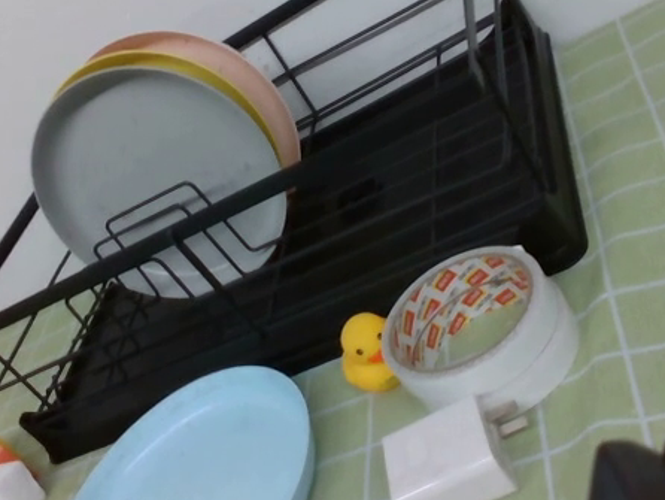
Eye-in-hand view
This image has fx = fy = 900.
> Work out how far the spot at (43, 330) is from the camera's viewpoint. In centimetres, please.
It's roughly 80.0 cm from the lens.
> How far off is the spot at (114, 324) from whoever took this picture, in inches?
Looks like 28.2 in.
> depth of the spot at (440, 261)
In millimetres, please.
The spot at (440, 261) sits about 524 mm away.
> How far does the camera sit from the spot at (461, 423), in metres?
That's 0.432 m.
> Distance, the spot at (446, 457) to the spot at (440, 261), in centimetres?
13.9 cm or so.
